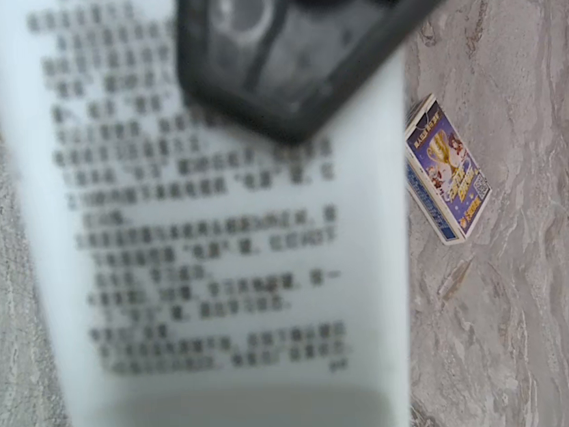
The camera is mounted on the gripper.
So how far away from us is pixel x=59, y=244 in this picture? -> The camera is 5.2 cm from pixel x=59, y=244.
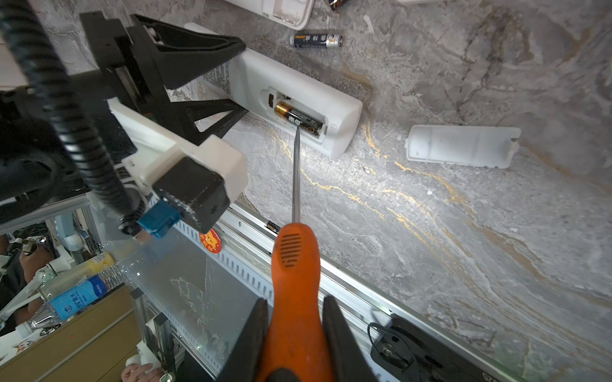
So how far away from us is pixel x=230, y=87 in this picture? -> The camera is 20.4 cm from pixel x=230, y=87.
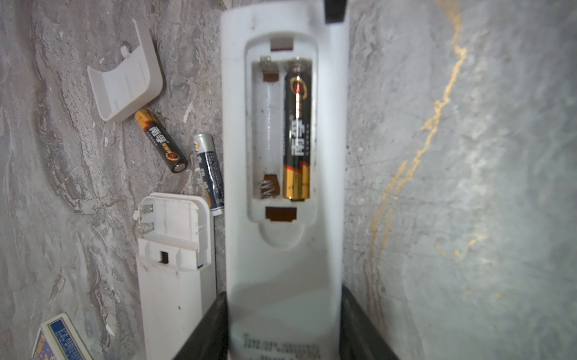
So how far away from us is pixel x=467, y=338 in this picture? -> The camera is 7.9 cm from pixel x=467, y=338.
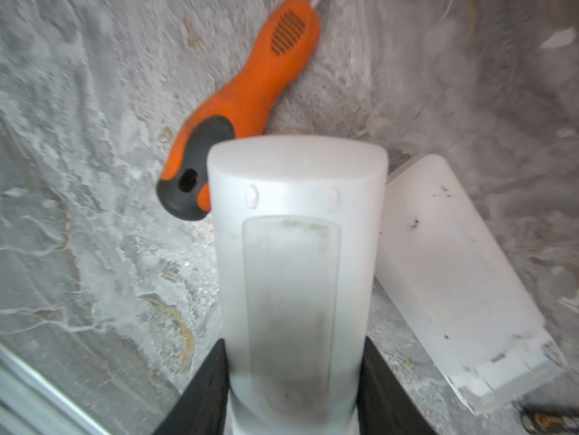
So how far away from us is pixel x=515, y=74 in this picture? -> The camera is 11.0 cm from pixel x=515, y=74.
